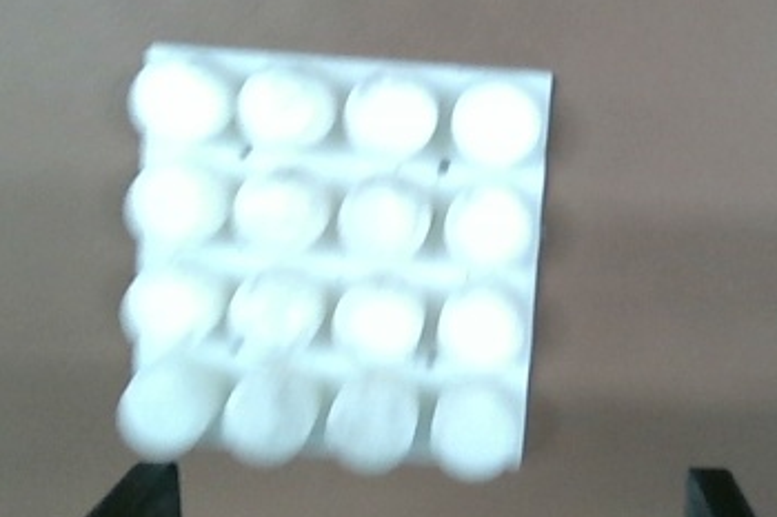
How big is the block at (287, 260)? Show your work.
Real size: about 12.8 cm
Opposite edges: (139, 250), (535, 277)
Size in pixels = sqrt((535 - 139)^2 + (277 - 250)^2) = 397 px
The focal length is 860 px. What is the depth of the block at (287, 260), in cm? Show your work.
Distance = focal length * real size / size in pixels = 860 * 12.8 / 397 = 27.7 cm
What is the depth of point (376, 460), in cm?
26.9
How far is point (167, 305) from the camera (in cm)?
27.3
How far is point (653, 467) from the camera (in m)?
0.284
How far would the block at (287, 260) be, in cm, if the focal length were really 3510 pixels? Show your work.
Distance = focal length * real size / size in pixels = 3510 * 12.8 / 397 = 113.2 cm
